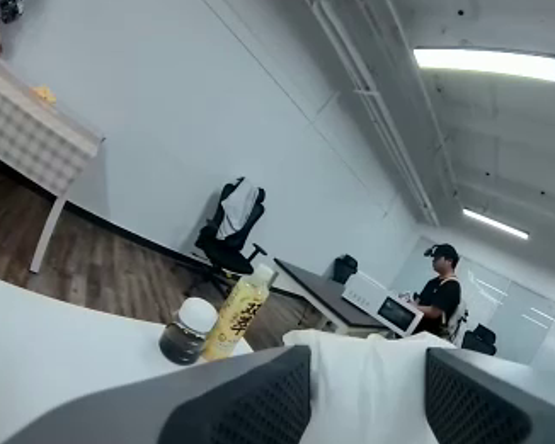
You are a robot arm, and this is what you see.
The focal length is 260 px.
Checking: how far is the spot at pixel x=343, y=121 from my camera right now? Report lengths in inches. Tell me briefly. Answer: The estimated depth of the spot at pixel x=343, y=121 from the camera is 122.8 in.
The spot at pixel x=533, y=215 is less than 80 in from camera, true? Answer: No.
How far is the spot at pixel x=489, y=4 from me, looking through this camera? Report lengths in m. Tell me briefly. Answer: The depth of the spot at pixel x=489, y=4 is 1.342 m.
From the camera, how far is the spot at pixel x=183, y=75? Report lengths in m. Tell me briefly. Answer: In camera coordinates, the spot at pixel x=183, y=75 has a depth of 2.161 m.
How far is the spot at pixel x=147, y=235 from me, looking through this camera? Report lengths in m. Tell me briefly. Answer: The z-distance from the camera to the spot at pixel x=147, y=235 is 2.536 m.
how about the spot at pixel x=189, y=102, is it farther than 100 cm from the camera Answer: Yes.
